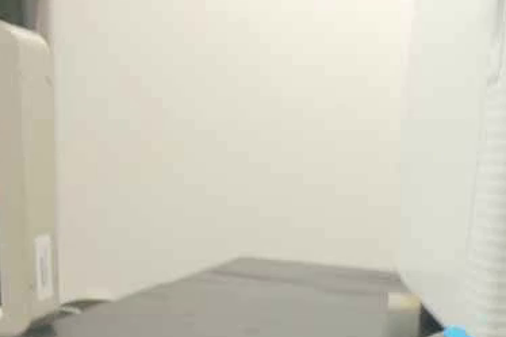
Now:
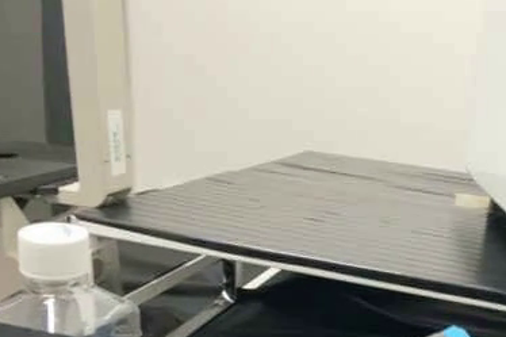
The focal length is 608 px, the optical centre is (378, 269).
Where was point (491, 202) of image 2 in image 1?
[421, 303]
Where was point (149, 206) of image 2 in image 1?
[76, 329]
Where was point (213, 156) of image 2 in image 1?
[140, 265]
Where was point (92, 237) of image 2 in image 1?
out of view
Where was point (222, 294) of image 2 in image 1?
out of view
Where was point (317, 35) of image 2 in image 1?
[245, 147]
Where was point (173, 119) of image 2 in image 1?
[99, 230]
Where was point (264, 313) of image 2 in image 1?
out of view
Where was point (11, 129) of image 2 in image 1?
out of view
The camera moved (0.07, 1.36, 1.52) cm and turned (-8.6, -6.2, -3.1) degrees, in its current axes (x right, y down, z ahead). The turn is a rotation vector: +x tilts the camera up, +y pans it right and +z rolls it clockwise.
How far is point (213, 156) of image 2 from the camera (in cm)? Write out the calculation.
Same point in image 1: (140, 265)
Lens distortion: small
Without the rotation = (140, 265) rotated by (8.6, 6.2, 3.1) degrees = (213, 164)
Parallax in y = 164 - 156 = 8 px, too small to triangulate
Depth by eye: about 132.7 cm
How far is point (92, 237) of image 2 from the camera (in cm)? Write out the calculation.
Same point in image 1: out of view, so can't triangulate
Depth by eye: about 51.2 cm
